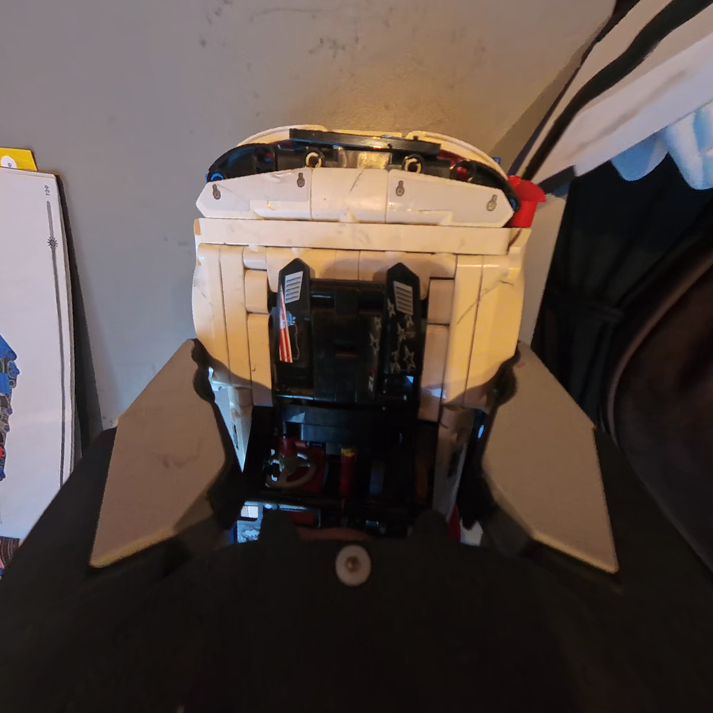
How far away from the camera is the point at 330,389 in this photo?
0.111 meters

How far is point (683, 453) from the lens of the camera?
0.197 metres

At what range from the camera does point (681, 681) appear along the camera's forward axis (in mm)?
41

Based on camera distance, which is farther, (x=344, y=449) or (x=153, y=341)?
(x=153, y=341)

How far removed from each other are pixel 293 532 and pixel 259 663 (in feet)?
0.062

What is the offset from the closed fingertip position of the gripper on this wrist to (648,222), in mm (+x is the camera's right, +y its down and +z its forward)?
(211, -82, 64)

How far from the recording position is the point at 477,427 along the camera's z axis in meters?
0.122

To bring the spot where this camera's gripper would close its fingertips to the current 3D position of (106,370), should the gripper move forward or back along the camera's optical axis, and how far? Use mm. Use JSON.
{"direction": "forward", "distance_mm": 45}

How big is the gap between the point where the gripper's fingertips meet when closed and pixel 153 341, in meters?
0.133

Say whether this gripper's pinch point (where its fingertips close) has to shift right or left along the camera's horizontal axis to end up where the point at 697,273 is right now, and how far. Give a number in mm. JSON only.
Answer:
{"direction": "right", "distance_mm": 210}

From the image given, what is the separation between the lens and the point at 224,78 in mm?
141

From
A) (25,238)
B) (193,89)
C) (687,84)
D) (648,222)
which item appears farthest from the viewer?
(648,222)

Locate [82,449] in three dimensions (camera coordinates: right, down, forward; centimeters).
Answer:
(-20.2, 6.9, 22.0)

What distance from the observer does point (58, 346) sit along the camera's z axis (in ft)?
0.594

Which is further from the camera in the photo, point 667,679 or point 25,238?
point 25,238

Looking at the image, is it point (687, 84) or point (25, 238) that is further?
point (25, 238)

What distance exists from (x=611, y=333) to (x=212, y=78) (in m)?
0.306

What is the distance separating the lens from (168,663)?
0.132ft

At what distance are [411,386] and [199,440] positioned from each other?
6.9 centimetres

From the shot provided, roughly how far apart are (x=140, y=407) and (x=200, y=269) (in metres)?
0.049

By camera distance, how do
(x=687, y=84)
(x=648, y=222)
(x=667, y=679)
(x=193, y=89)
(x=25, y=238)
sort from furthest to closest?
1. (x=648, y=222)
2. (x=25, y=238)
3. (x=193, y=89)
4. (x=687, y=84)
5. (x=667, y=679)

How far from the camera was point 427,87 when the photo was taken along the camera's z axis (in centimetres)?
13.8

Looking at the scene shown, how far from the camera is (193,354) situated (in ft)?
0.357

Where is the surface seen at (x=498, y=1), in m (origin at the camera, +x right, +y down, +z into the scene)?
(0.060, -0.150, 0.126)

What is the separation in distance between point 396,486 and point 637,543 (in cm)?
7.4

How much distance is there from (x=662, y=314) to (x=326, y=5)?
261mm

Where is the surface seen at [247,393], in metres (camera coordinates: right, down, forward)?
(-0.043, 0.015, 0.119)
